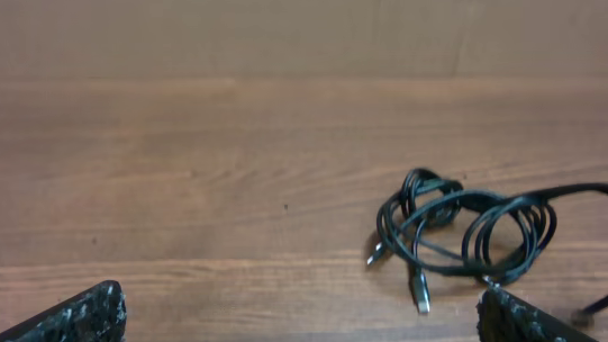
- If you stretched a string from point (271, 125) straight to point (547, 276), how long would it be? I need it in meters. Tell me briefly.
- Straight-line distance, point (271, 125) to point (547, 276): 0.341 m.
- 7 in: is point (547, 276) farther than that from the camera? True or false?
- true
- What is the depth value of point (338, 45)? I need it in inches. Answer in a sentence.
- Point (338, 45) has a depth from the camera of 23.2 in.
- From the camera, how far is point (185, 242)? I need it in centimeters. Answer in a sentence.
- The camera sees point (185, 242) at a depth of 32.2 cm.
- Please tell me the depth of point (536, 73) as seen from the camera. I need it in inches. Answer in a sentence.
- The estimated depth of point (536, 73) from the camera is 25.0 in.
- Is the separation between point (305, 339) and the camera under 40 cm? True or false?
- true
